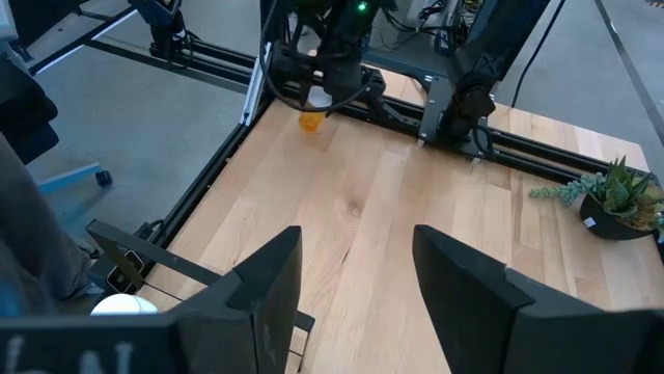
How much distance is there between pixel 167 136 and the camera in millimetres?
1674

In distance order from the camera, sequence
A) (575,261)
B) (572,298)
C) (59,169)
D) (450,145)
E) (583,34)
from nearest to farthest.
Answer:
1. (572,298)
2. (575,261)
3. (450,145)
4. (59,169)
5. (583,34)

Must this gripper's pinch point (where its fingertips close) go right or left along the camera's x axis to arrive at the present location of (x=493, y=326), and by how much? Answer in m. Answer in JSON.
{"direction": "right", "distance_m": 0.021}

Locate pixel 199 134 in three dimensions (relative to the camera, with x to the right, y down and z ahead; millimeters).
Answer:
(-663, -259, 1702)

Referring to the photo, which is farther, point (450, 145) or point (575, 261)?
point (450, 145)

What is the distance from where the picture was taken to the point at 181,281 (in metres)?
0.436

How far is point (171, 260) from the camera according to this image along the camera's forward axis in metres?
0.266

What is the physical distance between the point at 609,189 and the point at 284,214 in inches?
19.17

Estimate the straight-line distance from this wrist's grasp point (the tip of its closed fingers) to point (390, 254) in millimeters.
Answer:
401

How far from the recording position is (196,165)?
1567 mm

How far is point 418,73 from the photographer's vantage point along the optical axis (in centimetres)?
77.4

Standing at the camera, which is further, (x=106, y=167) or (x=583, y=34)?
(x=583, y=34)

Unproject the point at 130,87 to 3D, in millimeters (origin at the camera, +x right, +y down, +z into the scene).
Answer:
(-1122, -547, 1871)

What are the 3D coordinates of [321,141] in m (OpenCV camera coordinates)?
(-0.019, -0.081, 0.621)

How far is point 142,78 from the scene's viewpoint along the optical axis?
192.5 centimetres

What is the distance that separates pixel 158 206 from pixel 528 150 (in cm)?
136.0

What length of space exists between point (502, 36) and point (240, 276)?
0.550 m

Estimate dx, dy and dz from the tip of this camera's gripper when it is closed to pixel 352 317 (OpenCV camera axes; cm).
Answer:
(1.6, 15.0, 32.3)

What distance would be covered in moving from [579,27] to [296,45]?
142.34 inches

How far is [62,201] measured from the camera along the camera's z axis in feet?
4.533

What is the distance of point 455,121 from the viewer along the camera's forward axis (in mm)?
604

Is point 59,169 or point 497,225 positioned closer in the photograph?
point 497,225

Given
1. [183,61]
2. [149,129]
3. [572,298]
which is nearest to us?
[572,298]

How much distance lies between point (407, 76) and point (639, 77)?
2.885 metres

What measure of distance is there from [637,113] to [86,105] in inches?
133.85

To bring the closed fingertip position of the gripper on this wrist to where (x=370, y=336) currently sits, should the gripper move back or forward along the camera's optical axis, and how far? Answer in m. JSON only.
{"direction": "forward", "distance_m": 0.311}

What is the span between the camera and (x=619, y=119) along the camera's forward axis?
2206 mm
